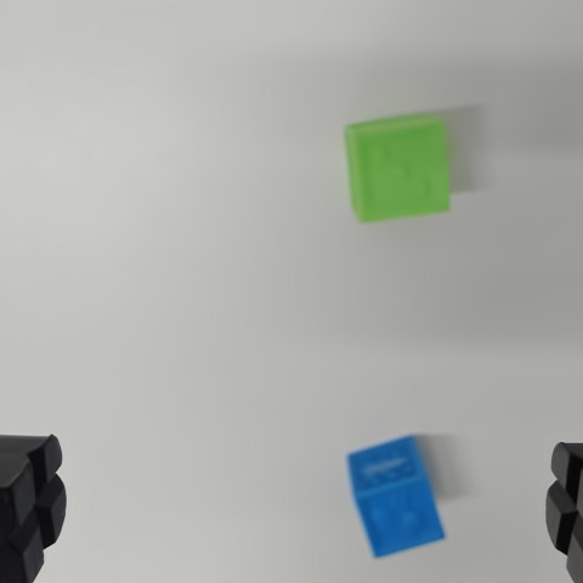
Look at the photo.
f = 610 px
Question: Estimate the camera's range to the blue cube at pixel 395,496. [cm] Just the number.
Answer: 42.2

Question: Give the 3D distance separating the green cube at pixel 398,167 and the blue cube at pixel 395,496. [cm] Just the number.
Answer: 22.2

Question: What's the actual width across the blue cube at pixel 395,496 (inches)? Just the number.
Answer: 2.1

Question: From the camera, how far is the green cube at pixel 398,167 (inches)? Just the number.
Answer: 14.2

